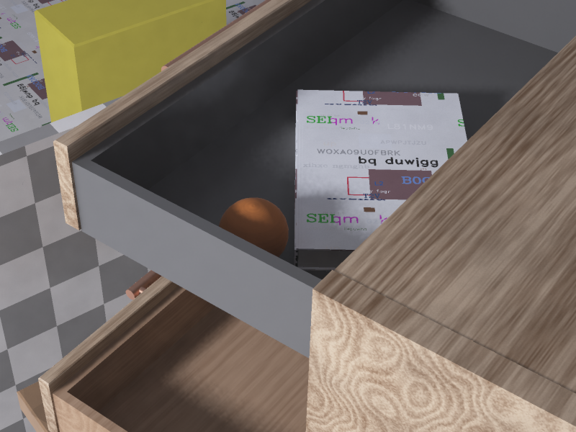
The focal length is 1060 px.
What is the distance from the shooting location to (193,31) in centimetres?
218.6

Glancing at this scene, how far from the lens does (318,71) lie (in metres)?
0.820

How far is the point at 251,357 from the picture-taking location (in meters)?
0.942

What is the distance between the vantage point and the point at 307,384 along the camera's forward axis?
3.016 ft

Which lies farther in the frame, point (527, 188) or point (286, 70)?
point (286, 70)

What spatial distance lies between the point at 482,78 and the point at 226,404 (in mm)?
345

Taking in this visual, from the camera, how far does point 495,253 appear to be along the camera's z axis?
0.540 metres

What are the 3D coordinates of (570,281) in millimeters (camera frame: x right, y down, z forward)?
(140, 33, 526)

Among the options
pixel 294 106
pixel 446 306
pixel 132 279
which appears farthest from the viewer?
pixel 132 279

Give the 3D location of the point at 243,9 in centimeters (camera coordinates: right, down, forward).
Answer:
(-13.0, -60.6, 310.1)

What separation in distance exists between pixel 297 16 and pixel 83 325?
56.7 cm

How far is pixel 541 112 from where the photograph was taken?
2.090 feet

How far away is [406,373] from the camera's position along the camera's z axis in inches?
20.01

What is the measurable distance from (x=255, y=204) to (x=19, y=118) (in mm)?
2149

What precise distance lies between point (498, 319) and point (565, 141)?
0.512 feet

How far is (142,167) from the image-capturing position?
2.268 ft

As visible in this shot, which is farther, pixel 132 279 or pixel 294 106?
pixel 132 279
